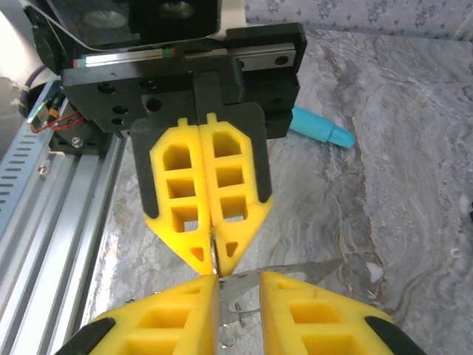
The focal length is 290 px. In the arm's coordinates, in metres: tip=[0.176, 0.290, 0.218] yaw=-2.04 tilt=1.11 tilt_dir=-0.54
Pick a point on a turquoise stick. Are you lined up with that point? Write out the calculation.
Turquoise stick: at (319, 128)
Spot straight below the gripper: below the picture
Error right in the picture ~ 0.136 m
Error up in the picture ~ 0.267 m
Picture right, in the arm's axes = (cos(yaw), sin(yaw)) = (cos(-2.04), sin(-2.04)) = (-0.452, -0.892)
Picture up, in the arm's axes = (-sin(yaw), cos(yaw)) = (0.892, -0.452)
Move = error right * picture right + error up * picture up = 0.136 * (-0.452, -0.892) + 0.267 * (0.892, -0.452) = (0.177, -0.242) m
Goal = tip + move = (0.176, 0.290) + (0.177, -0.242) = (0.353, 0.048) m
Distance to move = sqrt(0.177**2 + (-0.242)**2) = 0.300 m
Lined up (within 0.02 m)? 0.300 >= 0.02, so no
